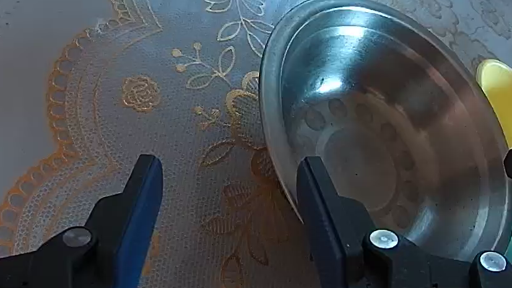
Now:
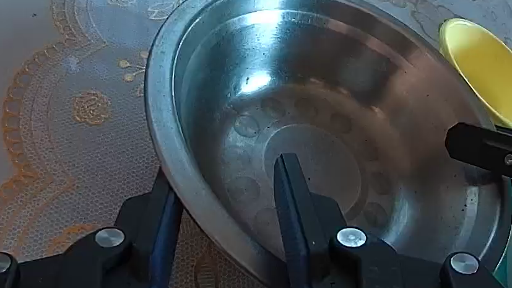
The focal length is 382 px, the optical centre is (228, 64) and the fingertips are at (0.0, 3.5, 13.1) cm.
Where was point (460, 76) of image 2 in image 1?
[494, 122]
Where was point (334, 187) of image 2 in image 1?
[370, 188]
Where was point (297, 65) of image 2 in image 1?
[364, 76]
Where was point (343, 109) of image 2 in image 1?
[393, 121]
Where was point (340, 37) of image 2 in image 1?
[408, 62]
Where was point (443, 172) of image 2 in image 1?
[463, 193]
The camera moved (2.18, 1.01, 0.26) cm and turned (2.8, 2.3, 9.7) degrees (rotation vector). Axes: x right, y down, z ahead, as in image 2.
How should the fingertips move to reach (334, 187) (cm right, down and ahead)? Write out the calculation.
In image 1: (370, 188)
Lens distortion: too large to triangulate
Depth ≈ 17.9 cm
Right of the camera ≈ 5.3 cm
Down from the camera ≈ 6.2 cm
From the fingertips = (right, down, depth) - fingertips = (5.3, 6.2, 17.9) - (0.0, 3.5, 13.1) = (5.3, 2.7, 4.8) cm
Between the fingers? no
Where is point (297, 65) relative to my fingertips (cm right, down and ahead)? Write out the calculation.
In image 1: (364, 76)
Lens distortion: too large to triangulate
Depth ≈ 20.5 cm
Right of the camera = (x - centre x) · depth / focal length = (297 - 228) · 20.5 / 382 = 3.7 cm
Down from the camera = (y - centre y) · depth / focal length = (65 - 64) · 20.5 / 382 = 0.1 cm
From the fingertips = (right, down, depth) - fingertips = (3.7, 0.1, 20.5) - (0.0, 3.5, 13.1) = (3.7, -3.4, 7.4) cm
Between the fingers? no
